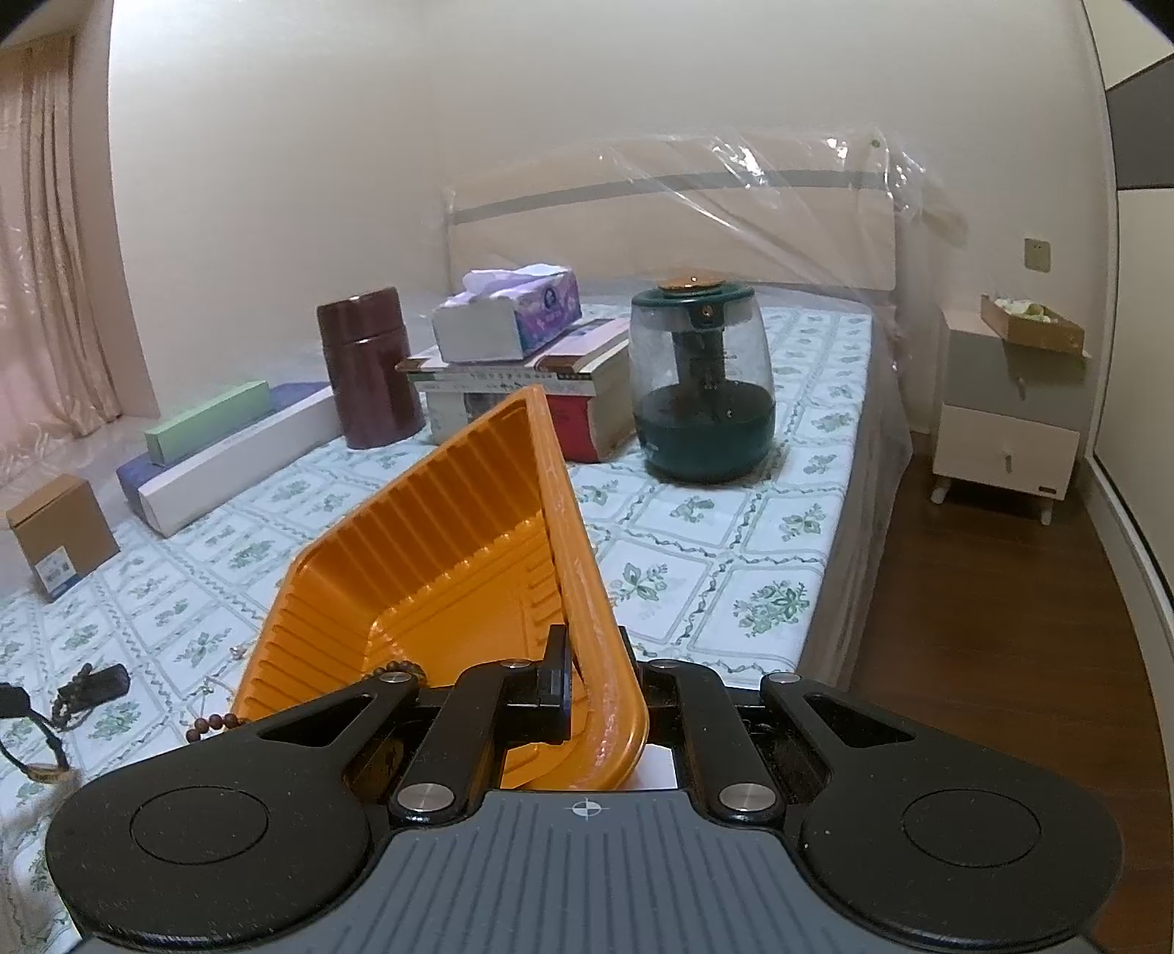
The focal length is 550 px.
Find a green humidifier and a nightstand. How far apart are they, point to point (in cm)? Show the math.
Green humidifier: pixel (701, 382), depth ~ 41.9 cm
Nightstand: pixel (1010, 419), depth ~ 102.5 cm
Gap across the image ~ 94.5 cm
Depth gap = 102.5 - 41.9 = 60.6 cm
Distance = sqrt(gap across the image**2 + depth gap**2) = sqrt(94.5**2 + 60.6**2) = 112.3 cm
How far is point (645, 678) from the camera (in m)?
0.100
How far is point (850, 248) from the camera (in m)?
1.245
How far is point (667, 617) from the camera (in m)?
0.322
